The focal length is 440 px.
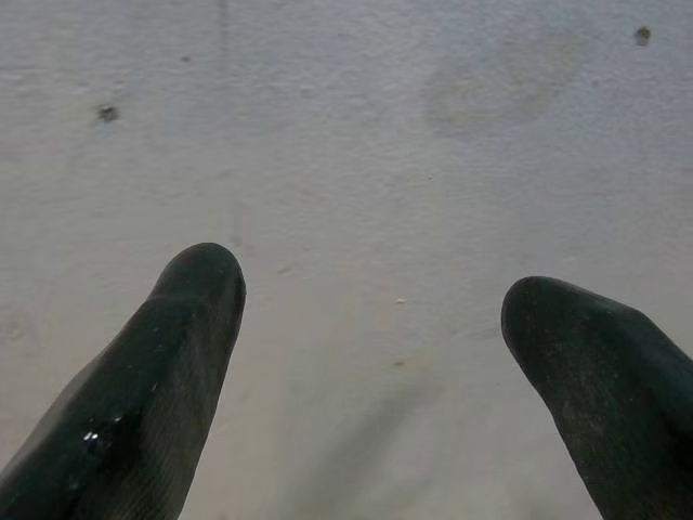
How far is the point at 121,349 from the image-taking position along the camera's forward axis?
0.207 feet

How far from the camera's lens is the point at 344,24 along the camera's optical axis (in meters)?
0.18

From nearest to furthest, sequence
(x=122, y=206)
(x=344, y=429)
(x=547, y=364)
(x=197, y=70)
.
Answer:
(x=547, y=364), (x=197, y=70), (x=122, y=206), (x=344, y=429)

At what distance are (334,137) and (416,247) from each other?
0.08 metres

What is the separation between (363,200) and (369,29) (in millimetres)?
78

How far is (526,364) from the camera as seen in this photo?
0.09 meters

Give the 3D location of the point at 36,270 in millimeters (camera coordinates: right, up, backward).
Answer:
(-156, -6, -218)

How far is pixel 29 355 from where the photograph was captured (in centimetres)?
24.7

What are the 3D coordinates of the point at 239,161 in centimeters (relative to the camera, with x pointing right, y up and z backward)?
(-5.0, 4.5, -20.3)

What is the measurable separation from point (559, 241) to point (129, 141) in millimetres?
232

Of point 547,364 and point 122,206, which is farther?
point 122,206

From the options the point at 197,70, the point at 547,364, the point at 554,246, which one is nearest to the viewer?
the point at 547,364

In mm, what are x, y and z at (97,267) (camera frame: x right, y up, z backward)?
(-127, -4, -222)

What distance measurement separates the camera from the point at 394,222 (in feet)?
0.77

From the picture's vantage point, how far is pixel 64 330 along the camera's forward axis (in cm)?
24.1

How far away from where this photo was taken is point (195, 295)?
7.7 cm

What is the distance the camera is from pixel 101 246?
216 mm

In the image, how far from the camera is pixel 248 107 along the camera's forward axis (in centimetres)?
19.0

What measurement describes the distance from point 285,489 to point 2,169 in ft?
0.98

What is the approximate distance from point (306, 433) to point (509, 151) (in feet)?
0.78

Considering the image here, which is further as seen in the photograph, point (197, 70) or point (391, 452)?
point (391, 452)

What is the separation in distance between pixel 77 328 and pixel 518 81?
0.26m
